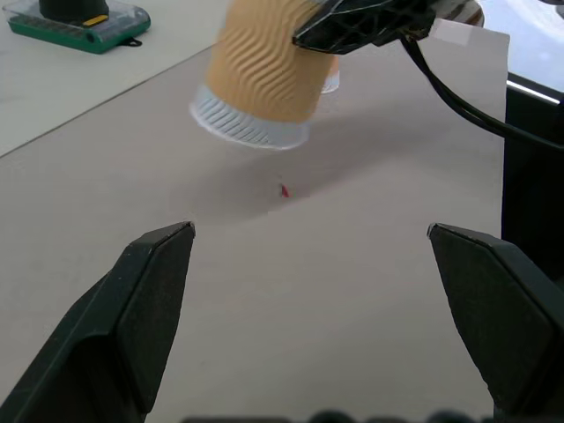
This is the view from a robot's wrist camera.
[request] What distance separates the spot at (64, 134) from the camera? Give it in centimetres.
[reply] 30.3 cm
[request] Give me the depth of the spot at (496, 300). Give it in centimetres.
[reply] 7.2 cm
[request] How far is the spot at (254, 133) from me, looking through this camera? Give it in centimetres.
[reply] 22.0 cm
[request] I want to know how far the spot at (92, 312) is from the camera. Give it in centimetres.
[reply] 6.1 cm
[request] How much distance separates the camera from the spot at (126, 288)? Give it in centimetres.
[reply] 6.4 cm
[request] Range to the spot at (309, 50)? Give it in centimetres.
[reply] 19.7 cm
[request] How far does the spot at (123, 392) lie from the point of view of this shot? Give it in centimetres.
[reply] 6.4 cm
